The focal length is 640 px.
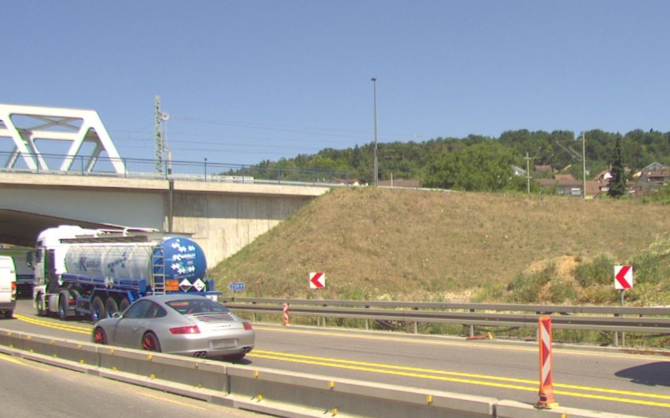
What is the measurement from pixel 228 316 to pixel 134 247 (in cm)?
1190

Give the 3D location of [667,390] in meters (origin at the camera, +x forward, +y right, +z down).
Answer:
(8.04, 4.50, 2.37)

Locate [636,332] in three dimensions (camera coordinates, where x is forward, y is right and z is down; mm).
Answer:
(12461, 6244, 2458)

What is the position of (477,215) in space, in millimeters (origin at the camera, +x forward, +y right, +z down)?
(44649, 10041, 376)

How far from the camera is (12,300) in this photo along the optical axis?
27.2 metres

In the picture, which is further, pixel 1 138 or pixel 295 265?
pixel 1 138

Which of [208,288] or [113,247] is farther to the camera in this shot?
[113,247]

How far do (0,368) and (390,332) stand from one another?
11077 millimetres

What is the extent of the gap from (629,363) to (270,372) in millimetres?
6456

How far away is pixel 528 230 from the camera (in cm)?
4312

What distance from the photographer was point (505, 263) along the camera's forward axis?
125 ft

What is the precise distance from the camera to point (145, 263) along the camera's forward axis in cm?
2106

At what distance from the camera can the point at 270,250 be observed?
4000 cm

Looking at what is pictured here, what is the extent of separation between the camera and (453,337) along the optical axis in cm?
1666

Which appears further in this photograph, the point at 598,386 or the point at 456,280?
the point at 456,280

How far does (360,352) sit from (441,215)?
99.8 feet

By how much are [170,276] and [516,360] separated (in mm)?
11942

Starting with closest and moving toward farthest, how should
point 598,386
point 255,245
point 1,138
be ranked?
point 598,386, point 255,245, point 1,138

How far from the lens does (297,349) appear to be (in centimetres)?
1514

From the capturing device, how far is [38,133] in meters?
69.9

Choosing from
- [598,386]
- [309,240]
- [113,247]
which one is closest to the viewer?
[598,386]

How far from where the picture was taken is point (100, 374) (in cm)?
1067

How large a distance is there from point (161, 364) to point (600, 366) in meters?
7.19
